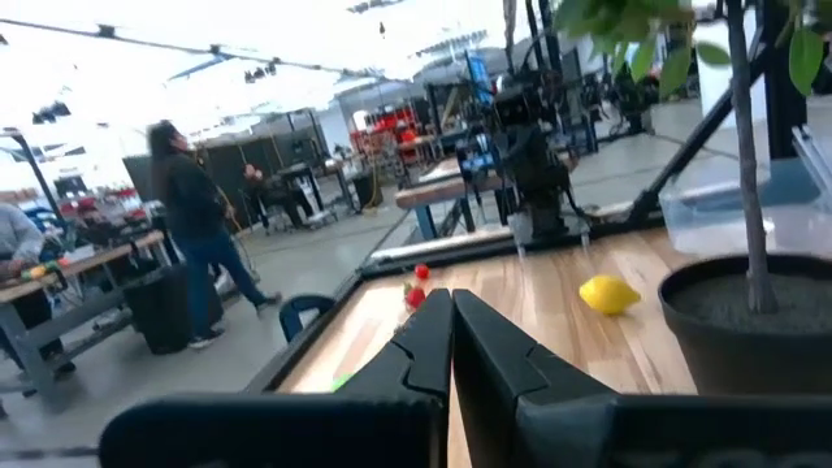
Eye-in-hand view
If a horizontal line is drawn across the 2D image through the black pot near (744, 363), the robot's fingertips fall above it.
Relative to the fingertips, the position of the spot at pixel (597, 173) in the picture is higher.
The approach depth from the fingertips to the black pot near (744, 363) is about 11 cm.
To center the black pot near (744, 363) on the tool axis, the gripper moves 18 cm to the right and 10 cm down.
